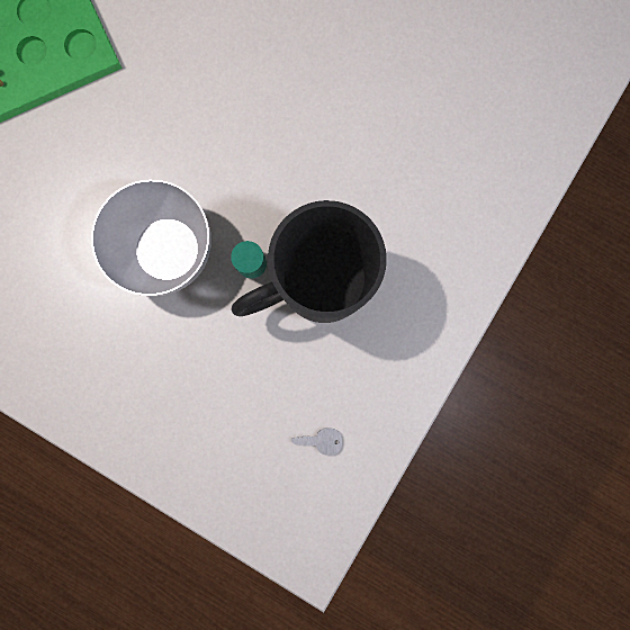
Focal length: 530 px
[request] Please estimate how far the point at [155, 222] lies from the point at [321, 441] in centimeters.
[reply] About 24.6 centimetres
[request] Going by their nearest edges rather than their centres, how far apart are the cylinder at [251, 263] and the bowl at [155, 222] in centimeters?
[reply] About 1.8 centimetres
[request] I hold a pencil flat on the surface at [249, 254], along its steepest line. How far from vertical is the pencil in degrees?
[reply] About 90°
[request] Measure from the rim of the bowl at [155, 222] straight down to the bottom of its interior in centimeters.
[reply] About 4.9 centimetres
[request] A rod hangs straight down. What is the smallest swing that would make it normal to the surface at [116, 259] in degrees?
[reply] About 66°
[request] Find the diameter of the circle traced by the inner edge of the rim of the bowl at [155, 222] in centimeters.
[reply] About 9.2 centimetres
